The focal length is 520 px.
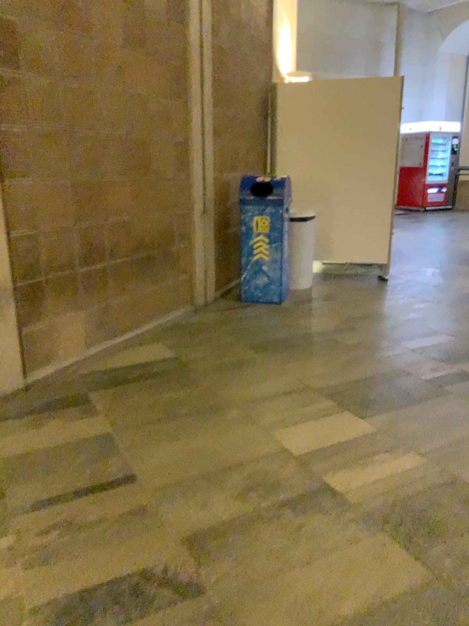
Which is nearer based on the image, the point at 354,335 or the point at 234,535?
the point at 234,535

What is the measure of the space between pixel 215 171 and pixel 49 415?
259 centimetres

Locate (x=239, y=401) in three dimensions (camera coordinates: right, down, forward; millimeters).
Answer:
(30, 476, 2623)

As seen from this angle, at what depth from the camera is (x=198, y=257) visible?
13.8 feet

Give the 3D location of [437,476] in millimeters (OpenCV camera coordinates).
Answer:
(766, 641, 1963)

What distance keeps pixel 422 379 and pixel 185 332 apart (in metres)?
1.62

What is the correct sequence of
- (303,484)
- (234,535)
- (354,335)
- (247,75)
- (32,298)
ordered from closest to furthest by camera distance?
(234,535) < (303,484) < (32,298) < (354,335) < (247,75)

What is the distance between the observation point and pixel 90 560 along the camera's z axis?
5.15ft

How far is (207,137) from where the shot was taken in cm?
412

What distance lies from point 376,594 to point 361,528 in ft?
0.86

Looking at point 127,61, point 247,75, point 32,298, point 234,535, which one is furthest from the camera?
point 247,75

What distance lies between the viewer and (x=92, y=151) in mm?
3018

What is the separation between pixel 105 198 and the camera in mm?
3160

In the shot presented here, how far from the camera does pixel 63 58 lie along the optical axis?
8.98 ft

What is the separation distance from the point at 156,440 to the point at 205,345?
123 centimetres

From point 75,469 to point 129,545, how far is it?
0.51 metres

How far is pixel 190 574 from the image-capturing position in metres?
1.52

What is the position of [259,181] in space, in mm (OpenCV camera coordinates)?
(213, -1047, 4375)

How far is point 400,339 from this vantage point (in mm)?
3480

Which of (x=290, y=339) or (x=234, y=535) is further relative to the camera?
(x=290, y=339)

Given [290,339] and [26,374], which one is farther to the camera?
[290,339]

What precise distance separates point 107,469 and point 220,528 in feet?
1.86

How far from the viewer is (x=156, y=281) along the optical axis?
148 inches
